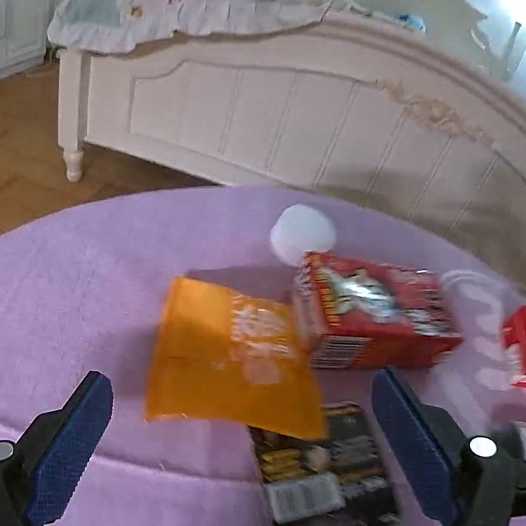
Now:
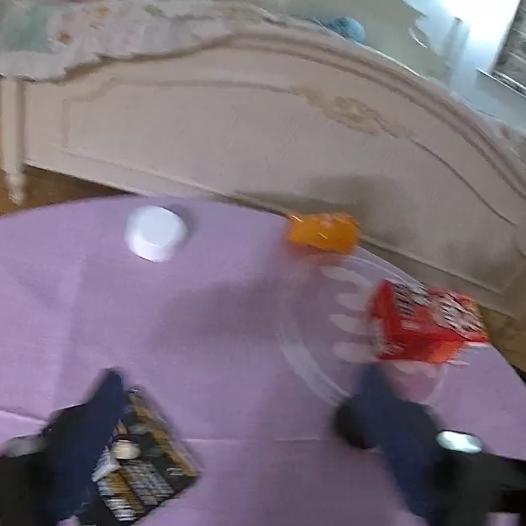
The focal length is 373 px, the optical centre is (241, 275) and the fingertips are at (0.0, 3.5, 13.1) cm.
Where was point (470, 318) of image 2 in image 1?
out of view
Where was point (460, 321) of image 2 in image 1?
out of view
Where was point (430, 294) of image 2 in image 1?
out of view
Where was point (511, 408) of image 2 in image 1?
out of view
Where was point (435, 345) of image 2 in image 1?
out of view
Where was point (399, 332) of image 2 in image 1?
out of view
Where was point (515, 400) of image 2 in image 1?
out of view
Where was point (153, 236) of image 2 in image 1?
[300, 237]
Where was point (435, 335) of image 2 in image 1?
out of view
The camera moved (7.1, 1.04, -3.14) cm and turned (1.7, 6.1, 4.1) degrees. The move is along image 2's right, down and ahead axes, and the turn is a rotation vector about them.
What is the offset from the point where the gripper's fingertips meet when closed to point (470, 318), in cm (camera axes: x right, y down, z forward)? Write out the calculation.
Match in image 1: out of view, so can't triangulate
Depth by eye: about 24.3 cm
Right of the camera: about 17.4 cm
Down from the camera: about 3.2 cm
Offset = (right, down, depth) - fingertips = (17.4, 3.2, 24.3) - (0.0, 3.5, 13.1) = (17.4, -0.3, 11.2) cm
Would the fingertips close on that exact spot? no
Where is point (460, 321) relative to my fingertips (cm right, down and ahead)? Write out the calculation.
Match in image 1: out of view, so can't triangulate
Depth by eye: about 23.8 cm
Right of the camera: about 16.0 cm
Down from the camera: about 3.4 cm
Offset = (right, down, depth) - fingertips = (16.0, 3.4, 23.8) - (0.0, 3.5, 13.1) = (16.0, -0.1, 10.7) cm
Would the fingertips close on that exact spot? no
